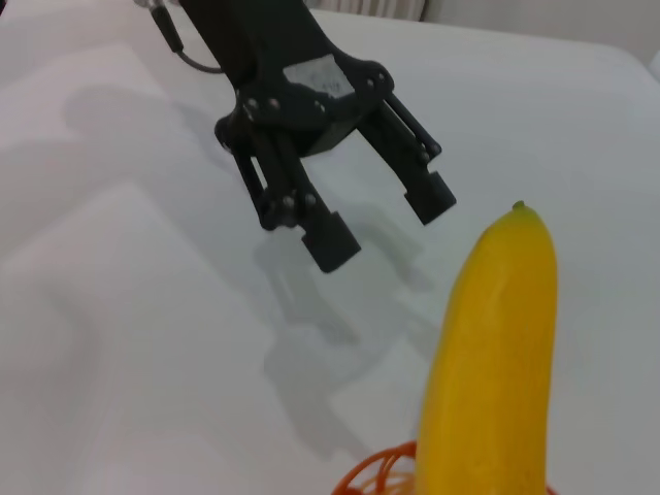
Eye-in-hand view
point x=123, y=233 camera depth = 35 cm
point x=135, y=98 camera depth = 44 cm
point x=422, y=265 camera depth = 38 cm
point x=53, y=465 camera depth = 26 cm
point x=593, y=63 camera depth = 62 cm
point x=609, y=196 camera depth = 46 cm
camera range to point x=236, y=57 = 25 cm
d(point x=53, y=465, point x=593, y=63) = 58 cm
